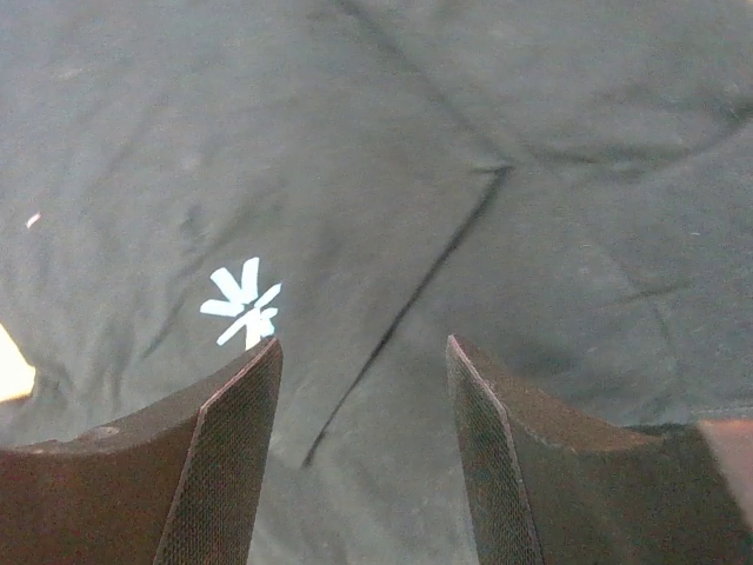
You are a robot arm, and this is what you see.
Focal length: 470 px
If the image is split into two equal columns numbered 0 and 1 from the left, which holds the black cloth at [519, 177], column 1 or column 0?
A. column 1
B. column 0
A.

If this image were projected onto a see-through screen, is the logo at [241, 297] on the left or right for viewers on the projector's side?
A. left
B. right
A.

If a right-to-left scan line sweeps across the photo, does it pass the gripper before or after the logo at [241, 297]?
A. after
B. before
B.

